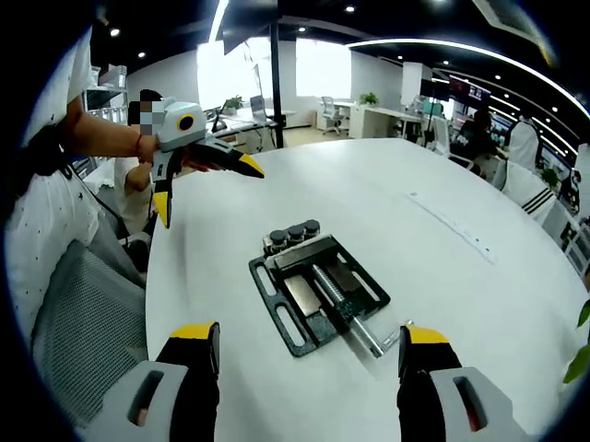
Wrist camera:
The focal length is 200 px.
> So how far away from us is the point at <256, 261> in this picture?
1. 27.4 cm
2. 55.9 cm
1
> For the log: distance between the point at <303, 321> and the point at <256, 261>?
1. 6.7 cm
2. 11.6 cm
2
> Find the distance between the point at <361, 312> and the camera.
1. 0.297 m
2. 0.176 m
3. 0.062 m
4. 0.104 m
2
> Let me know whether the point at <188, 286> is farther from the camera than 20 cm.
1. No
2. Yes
2
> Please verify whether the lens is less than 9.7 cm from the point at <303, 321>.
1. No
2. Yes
1
